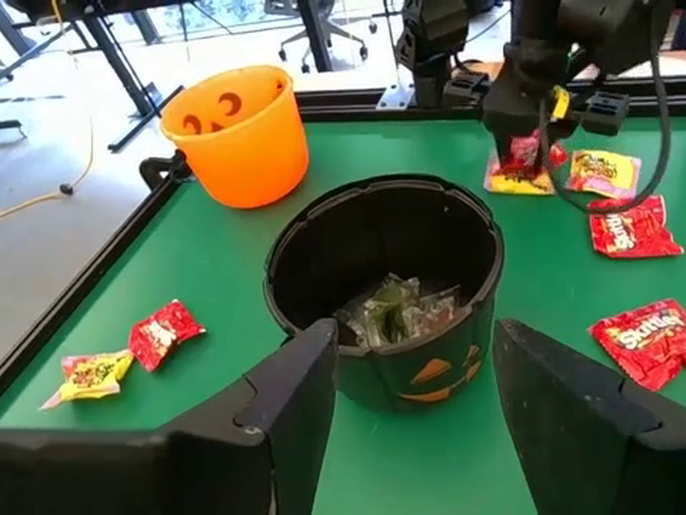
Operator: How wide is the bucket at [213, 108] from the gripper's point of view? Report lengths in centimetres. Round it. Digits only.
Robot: 15
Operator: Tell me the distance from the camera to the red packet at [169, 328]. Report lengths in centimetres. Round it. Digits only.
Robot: 50
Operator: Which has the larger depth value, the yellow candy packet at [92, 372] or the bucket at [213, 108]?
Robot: bucket
